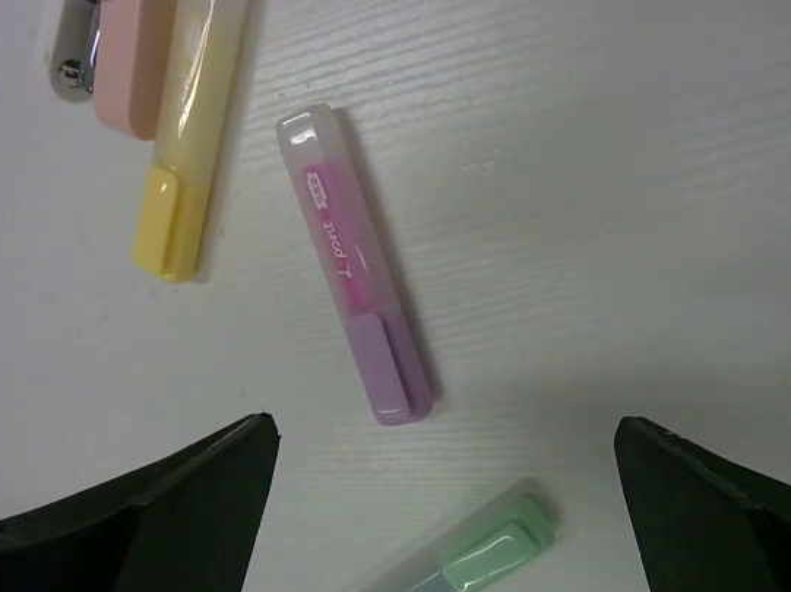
Question: Which side of the fingers is the pink highlighter @ column 312, row 145 on, and how far over? Tell me briefly.
Answer: Probably 5 cm left.

Question: From the wrist camera view, how far is the yellow highlighter @ column 208, row 25 from the fingertips? Tell me briefly.
Answer: Approximately 16 cm.

Question: What's the approach-axis offset to the pink highlighter @ column 312, row 145 from the fingertips? Tell me briefly.
Answer: The pink highlighter @ column 312, row 145 is 10 cm ahead.

